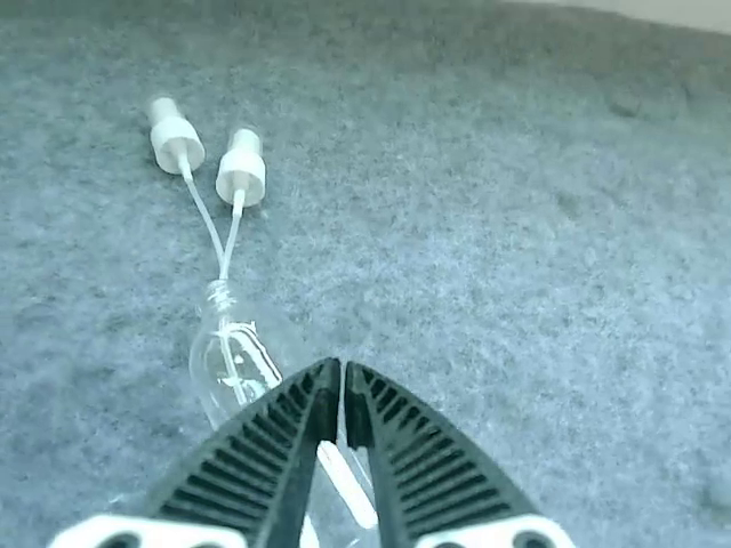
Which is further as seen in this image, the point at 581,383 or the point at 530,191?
the point at 530,191

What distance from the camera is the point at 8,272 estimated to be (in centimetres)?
21.6

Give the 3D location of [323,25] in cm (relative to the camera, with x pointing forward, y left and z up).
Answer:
(35.2, 3.7, 17.0)

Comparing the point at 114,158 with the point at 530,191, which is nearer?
the point at 114,158

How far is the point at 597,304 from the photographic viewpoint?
0.256 meters

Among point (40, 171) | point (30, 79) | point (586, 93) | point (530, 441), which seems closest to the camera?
point (530, 441)

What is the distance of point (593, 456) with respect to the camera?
21.1cm

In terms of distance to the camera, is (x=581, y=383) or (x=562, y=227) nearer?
(x=581, y=383)

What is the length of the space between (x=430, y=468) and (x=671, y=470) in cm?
17.2

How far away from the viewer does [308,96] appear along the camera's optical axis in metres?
0.310

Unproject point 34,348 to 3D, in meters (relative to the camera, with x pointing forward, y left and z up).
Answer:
(0.199, 0.133, -0.029)

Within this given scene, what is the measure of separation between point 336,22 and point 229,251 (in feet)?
0.699

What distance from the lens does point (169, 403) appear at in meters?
0.195

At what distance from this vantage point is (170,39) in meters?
0.320

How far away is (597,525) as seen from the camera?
19.6 centimetres

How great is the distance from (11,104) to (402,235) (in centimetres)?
21.6

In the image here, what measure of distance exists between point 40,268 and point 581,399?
239 millimetres

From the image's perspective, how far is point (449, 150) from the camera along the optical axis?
30.3cm

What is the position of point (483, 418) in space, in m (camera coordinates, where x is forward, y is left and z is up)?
(0.213, -0.043, -0.059)

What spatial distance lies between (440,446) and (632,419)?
0.163 m

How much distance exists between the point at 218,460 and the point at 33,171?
22.2 cm

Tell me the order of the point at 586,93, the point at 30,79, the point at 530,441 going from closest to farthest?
1. the point at 530,441
2. the point at 30,79
3. the point at 586,93

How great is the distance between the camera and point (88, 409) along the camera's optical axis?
190 mm
